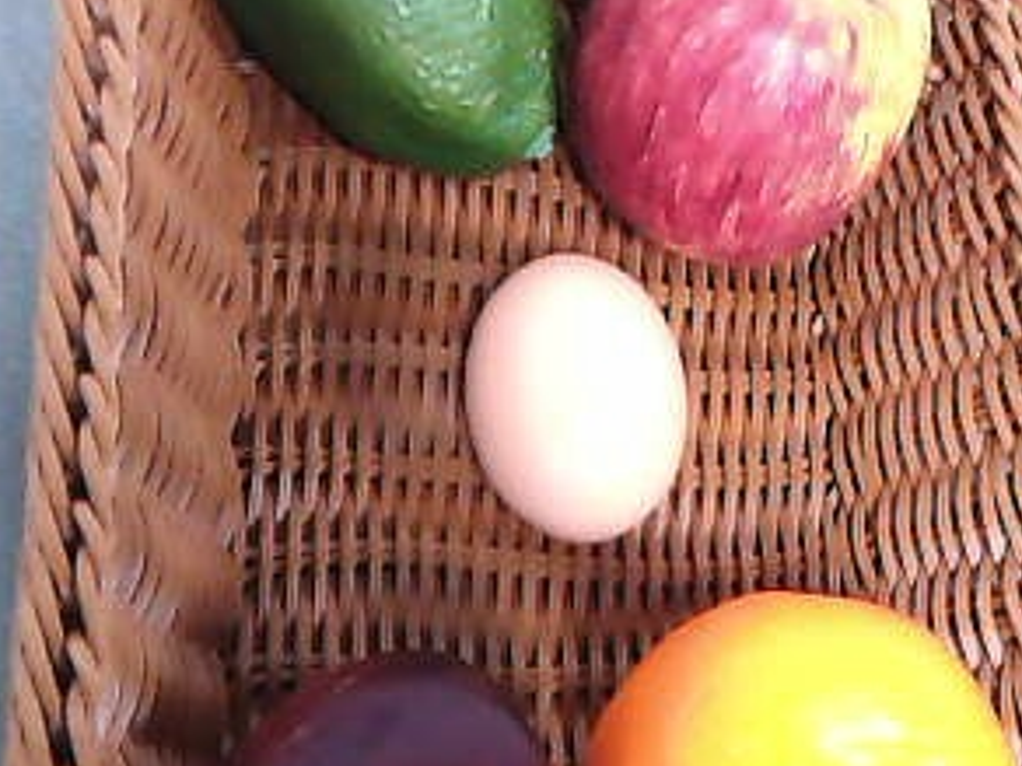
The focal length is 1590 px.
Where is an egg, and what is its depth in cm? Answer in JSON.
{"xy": [575, 383], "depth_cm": 29.7}
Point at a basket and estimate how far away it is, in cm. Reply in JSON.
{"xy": [264, 505], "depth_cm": 30.9}
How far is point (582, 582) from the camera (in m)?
0.33
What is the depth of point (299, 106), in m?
0.34
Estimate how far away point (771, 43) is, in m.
0.30
